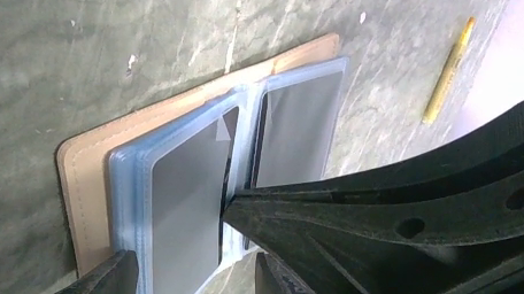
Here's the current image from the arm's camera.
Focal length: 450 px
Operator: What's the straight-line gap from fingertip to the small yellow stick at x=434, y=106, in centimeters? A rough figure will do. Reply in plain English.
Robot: Distance from the fingertips to the small yellow stick: 40 centimetres.
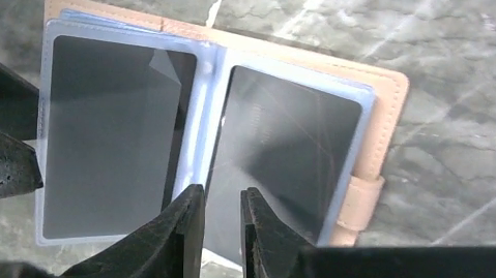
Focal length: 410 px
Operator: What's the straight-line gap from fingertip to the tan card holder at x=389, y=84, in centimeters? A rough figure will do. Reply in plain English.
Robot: Distance from the fingertips to the tan card holder: 7 centimetres.
